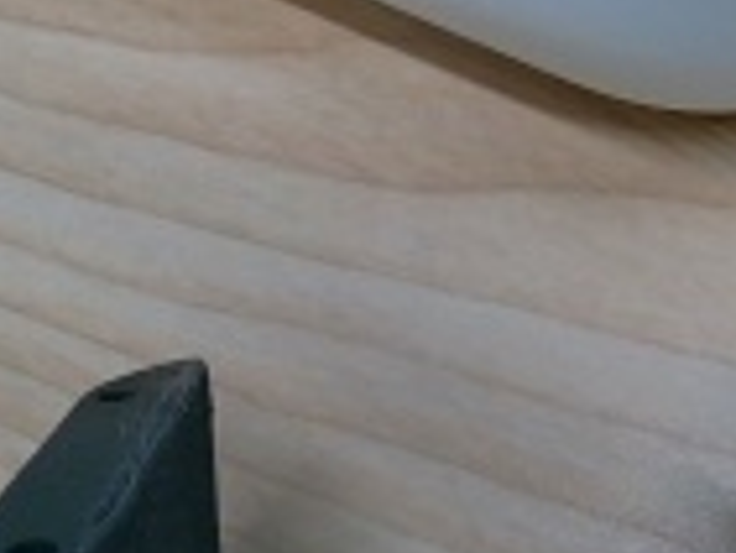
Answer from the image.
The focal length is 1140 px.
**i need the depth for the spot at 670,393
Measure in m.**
About 0.115 meters from the camera.

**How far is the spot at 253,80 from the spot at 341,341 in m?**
It comes to 0.040 meters.

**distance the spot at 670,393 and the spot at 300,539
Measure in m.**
Around 0.041 meters, point to point.

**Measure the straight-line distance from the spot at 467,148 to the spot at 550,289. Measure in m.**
Best guess: 0.022 meters.

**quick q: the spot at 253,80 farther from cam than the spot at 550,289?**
yes

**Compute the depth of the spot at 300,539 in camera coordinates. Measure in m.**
It's about 0.107 meters away.

